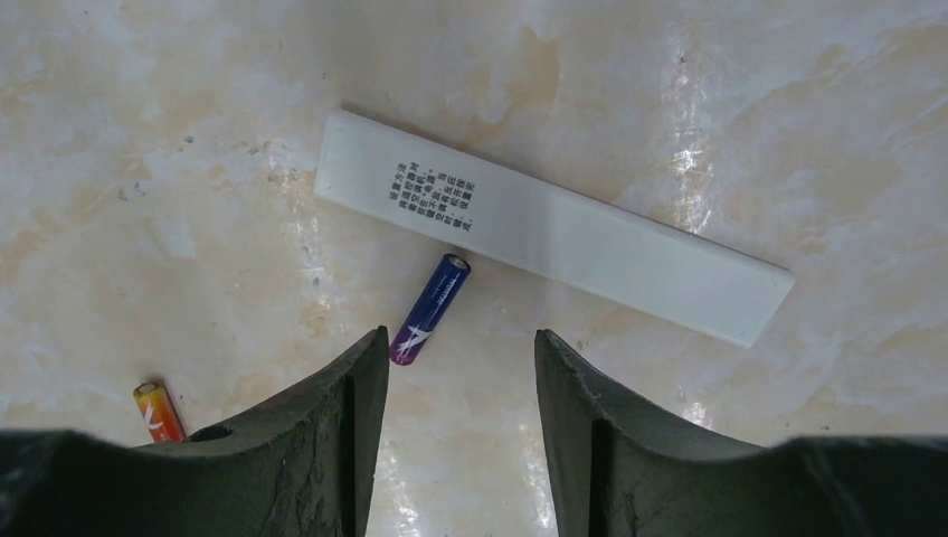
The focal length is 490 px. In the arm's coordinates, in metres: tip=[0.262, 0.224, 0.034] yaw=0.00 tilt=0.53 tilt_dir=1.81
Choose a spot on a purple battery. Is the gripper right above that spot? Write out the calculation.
Purple battery: at (452, 271)
Spot straight below the gripper: (470, 310)
Gap right in the image: about -0.006 m
Gap up in the image: about 0.017 m
Image right, in the arm's axes = (cos(yaw), sin(yaw)) = (cos(0.00), sin(0.00)) = (1.000, 0.000)
Image up, in the arm's axes = (-sin(yaw), cos(yaw)) = (0.000, 1.000)
Move = gap right * image right + gap up * image up = -0.006 * (1.000, 0.000) + 0.017 * (0.000, 1.000) = (-0.006, 0.017) m
New position = tip + move = (0.262, 0.224) + (-0.006, 0.017) = (0.256, 0.241) m
Distance to move = sqrt((-0.006)^2 + 0.017^2) = 0.018 m
Lined up (within 0.02 m)? 0.018 < 0.02, so yes
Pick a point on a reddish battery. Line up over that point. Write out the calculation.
Reddish battery: at (152, 399)
Spot straight below the gripper: (470, 310)
Gap right in the image: about -0.129 m
Gap up in the image: about -0.045 m
Image right, in the arm's axes = (cos(yaw), sin(yaw)) = (cos(0.00), sin(0.00)) = (1.000, 0.000)
Image up, in the arm's axes = (-sin(yaw), cos(yaw)) = (0.000, 1.000)
Move = gap right * image right + gap up * image up = -0.129 * (1.000, 0.000) + (-0.045) * (0.000, 1.000) = (-0.129, -0.045) m
New position = tip + move = (0.262, 0.224) + (-0.129, -0.045) = (0.133, 0.179) m
Distance to move = sqrt((-0.129)^2 + (-0.045)^2) = 0.137 m
Lined up before moving (within 0.02 m)? 0.137 >= 0.02, so no
